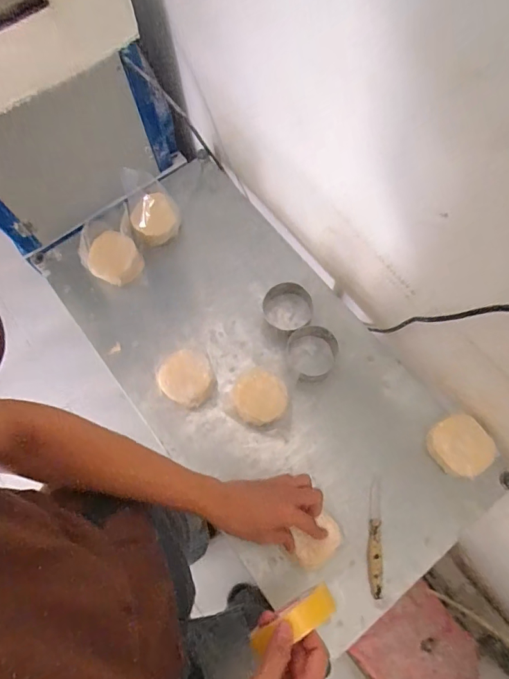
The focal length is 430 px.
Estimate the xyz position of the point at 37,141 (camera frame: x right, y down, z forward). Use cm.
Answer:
(-39.1, -35.7, 77.1)

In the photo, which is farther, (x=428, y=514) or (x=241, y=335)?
(x=241, y=335)

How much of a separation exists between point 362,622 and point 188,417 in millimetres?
374

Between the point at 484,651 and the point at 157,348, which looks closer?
the point at 157,348

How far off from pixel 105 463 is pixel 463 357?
0.461 metres

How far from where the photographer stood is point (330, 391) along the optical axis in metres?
0.702

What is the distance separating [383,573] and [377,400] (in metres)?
0.248

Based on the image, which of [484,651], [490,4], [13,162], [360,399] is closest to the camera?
[490,4]

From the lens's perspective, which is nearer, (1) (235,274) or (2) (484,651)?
(1) (235,274)

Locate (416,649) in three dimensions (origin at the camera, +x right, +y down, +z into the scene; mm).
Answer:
(379, 727, 1004)

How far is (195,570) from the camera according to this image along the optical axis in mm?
1261

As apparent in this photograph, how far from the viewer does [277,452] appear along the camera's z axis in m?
0.670

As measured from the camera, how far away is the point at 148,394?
679 millimetres

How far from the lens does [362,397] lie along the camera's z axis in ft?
2.283

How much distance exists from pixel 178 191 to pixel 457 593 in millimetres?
1303

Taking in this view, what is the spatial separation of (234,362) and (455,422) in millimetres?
351

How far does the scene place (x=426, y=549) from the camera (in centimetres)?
60.0

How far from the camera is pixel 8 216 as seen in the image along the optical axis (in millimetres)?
769

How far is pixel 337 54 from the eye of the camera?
22.87 inches

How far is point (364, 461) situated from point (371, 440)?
34 mm

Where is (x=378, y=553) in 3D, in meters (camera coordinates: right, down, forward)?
(0.172, 0.295, 0.591)

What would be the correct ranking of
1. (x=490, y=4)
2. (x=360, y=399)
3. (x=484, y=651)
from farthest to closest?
(x=484, y=651)
(x=360, y=399)
(x=490, y=4)

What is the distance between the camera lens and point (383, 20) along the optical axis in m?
0.526
